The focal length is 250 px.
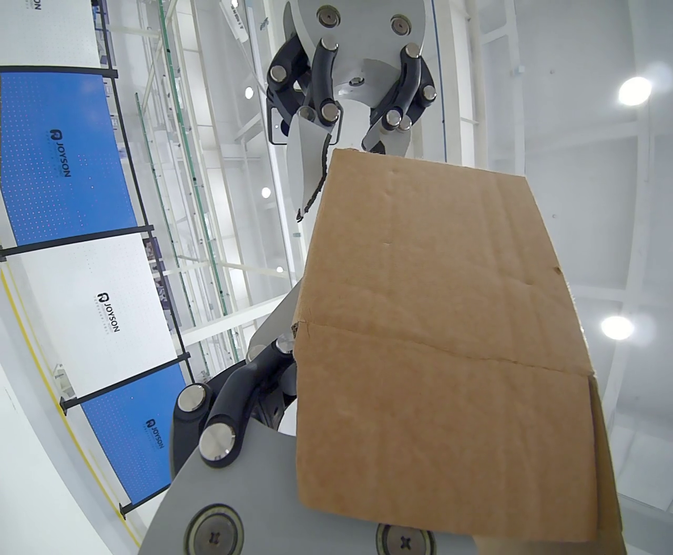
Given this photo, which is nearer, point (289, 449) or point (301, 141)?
point (289, 449)

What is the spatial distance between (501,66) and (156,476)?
5.809 m

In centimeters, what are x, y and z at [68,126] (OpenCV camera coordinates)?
(-210.3, -123.7, 196.4)

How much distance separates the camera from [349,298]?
7.1 centimetres

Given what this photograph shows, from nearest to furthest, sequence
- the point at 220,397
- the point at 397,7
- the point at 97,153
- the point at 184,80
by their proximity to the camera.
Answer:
1. the point at 220,397
2. the point at 397,7
3. the point at 97,153
4. the point at 184,80

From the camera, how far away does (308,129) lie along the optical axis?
0.414 ft

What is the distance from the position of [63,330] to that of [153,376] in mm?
939

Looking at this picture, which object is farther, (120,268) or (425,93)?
(120,268)

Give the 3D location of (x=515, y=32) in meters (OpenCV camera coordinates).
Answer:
(1.937, -2.354, 2.117)

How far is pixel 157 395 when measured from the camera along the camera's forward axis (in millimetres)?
2713

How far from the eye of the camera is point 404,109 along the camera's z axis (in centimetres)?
13.7

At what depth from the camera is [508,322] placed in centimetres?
6.7

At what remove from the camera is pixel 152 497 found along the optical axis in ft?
8.575

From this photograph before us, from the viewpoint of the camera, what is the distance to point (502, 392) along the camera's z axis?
0.192 ft

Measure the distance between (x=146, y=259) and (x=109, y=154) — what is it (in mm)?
1012

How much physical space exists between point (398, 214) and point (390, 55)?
0.105 meters

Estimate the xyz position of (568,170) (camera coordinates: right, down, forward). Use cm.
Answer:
(260.6, -107.0, 234.3)

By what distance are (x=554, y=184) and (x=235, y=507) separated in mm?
3677

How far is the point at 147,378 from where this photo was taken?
2649 mm

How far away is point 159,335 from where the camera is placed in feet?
8.858

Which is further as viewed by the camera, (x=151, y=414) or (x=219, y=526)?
(x=151, y=414)

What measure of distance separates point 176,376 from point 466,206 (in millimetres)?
3440

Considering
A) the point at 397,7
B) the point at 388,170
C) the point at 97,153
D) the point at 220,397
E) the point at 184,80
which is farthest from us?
the point at 184,80
